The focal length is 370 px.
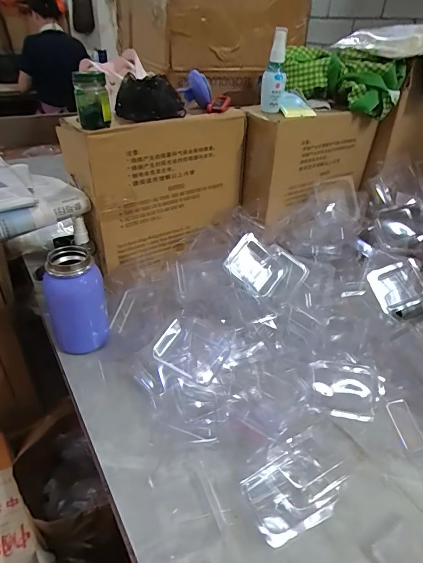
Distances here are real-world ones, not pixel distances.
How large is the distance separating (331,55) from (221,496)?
2.422 ft

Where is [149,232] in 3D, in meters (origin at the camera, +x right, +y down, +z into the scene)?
(-0.107, -0.085, 0.638)

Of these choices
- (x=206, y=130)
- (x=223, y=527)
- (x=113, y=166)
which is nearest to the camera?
(x=223, y=527)

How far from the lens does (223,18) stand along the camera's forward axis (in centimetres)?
71.5

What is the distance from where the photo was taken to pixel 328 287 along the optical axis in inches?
23.37

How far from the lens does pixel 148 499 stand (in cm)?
37.0

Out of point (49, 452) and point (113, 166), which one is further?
point (49, 452)

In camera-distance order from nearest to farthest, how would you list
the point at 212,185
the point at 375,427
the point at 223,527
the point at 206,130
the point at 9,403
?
the point at 223,527, the point at 375,427, the point at 206,130, the point at 212,185, the point at 9,403

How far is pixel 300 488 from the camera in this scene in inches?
14.87

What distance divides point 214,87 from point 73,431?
0.779 meters

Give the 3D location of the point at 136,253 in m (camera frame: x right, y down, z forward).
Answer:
(-0.131, -0.048, 0.643)

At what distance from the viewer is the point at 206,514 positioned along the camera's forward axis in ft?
1.189

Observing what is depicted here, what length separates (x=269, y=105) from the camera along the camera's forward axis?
640 mm

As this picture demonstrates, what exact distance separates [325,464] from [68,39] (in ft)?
8.845

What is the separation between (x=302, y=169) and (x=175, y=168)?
9.63 inches

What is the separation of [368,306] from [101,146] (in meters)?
0.468

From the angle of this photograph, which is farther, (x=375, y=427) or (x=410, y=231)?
(x=410, y=231)

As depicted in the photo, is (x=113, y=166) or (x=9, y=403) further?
(x=9, y=403)

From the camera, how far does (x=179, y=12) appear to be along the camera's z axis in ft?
2.325

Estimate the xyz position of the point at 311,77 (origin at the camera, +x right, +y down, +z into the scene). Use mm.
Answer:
(188, -386, 697)

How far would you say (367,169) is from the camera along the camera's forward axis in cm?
78.5

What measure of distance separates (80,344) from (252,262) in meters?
0.287

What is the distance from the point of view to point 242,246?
0.583m
